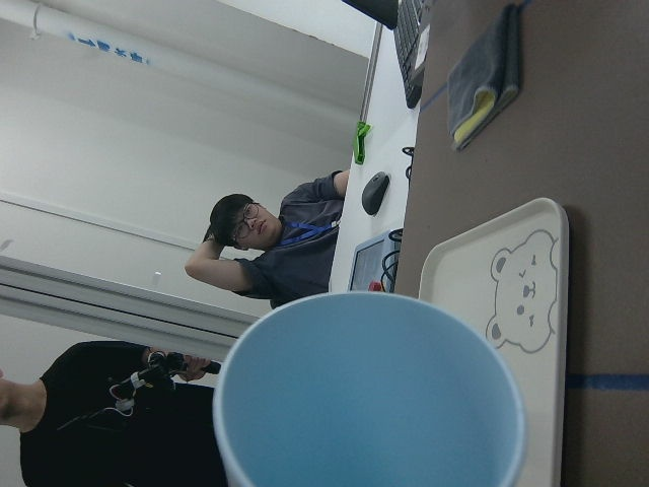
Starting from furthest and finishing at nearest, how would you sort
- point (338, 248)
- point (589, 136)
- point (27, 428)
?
1. point (338, 248)
2. point (27, 428)
3. point (589, 136)

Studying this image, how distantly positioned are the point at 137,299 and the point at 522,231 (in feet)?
1.37

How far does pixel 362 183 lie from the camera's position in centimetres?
131.6

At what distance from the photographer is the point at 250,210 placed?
163.1cm

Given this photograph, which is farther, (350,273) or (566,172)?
(350,273)

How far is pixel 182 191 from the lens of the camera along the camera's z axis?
2.55m

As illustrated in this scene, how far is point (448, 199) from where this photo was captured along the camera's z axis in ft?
1.92

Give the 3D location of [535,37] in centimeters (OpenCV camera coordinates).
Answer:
(22.0, -21.8, 49.0)

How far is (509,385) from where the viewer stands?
0.14 metres

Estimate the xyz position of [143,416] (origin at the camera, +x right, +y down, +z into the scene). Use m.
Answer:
(-0.433, 0.406, 1.124)

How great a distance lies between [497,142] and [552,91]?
0.265 ft

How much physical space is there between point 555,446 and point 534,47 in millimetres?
386

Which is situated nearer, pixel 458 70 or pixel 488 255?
pixel 488 255

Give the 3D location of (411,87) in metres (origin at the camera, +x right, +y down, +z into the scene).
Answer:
(0.197, -0.363, 1.080)

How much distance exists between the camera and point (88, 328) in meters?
0.52

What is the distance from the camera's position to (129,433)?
1105mm

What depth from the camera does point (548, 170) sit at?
1.379 ft

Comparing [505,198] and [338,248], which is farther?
[338,248]

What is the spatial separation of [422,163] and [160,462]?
938mm

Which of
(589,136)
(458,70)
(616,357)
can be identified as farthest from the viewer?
(458,70)

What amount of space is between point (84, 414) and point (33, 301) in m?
0.71

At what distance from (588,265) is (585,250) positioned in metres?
0.01

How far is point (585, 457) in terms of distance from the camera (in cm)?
30.7
